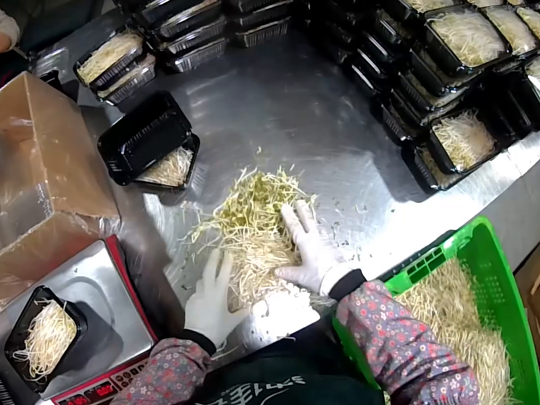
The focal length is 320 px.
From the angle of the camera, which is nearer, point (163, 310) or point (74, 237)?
point (74, 237)

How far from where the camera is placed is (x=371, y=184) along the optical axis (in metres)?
0.66

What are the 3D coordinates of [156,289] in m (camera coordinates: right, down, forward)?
(-0.227, 0.174, 0.585)

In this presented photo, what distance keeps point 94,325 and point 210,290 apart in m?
0.22

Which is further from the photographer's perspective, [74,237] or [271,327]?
[271,327]

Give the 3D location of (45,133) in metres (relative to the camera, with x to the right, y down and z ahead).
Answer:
(-0.420, -0.145, 0.482)

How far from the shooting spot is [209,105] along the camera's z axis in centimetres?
73.7

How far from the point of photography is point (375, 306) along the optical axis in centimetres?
39.5

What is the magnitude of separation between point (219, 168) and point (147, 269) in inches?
10.28

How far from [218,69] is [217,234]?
0.46 m

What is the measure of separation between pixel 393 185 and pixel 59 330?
28.20 inches

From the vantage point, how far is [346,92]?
729 millimetres

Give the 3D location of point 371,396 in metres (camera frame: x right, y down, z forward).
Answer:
(0.112, 0.194, 0.267)

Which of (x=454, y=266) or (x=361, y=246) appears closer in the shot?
(x=361, y=246)

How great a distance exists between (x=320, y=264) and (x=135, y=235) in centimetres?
55.5

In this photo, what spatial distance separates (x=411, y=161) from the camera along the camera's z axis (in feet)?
2.14

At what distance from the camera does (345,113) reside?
2.339 ft

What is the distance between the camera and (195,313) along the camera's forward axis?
1.562ft

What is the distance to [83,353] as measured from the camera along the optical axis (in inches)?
17.20

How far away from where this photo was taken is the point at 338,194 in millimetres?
650

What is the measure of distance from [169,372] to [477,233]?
2.182 feet
